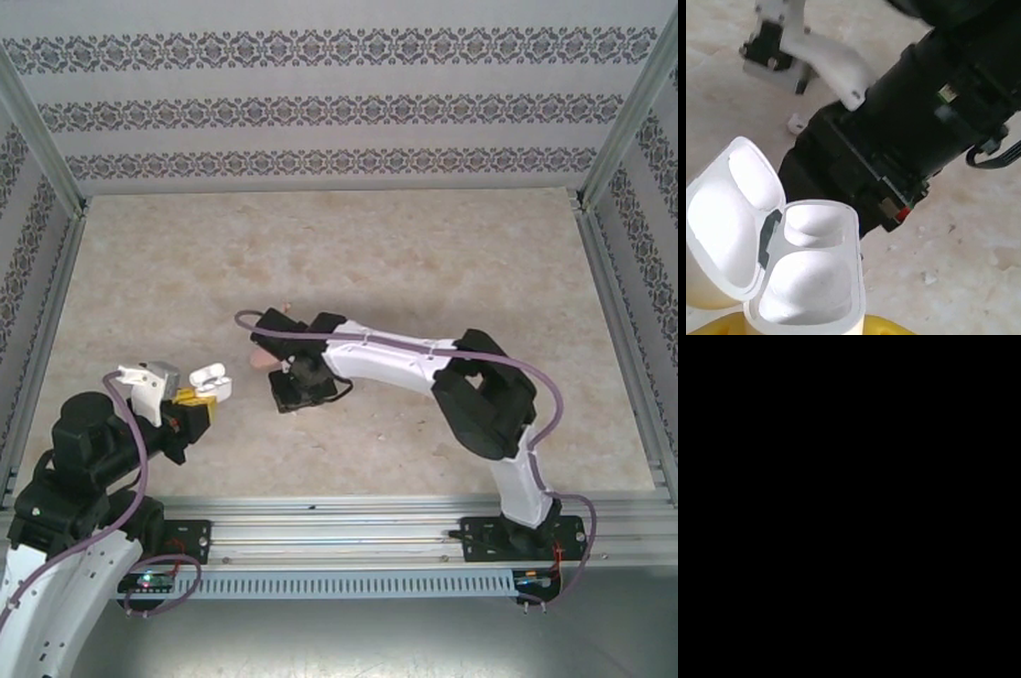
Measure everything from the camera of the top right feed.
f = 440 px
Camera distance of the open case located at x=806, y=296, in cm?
Approximately 8.0 cm.
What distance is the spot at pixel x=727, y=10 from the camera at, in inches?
Approximately 22.4 in.
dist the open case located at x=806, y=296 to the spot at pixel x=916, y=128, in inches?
Approximately 5.5 in.
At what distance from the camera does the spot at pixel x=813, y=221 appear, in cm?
Approximately 10.9 cm.
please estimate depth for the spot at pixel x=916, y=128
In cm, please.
Approximately 20.7 cm.
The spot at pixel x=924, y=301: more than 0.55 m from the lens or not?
No.
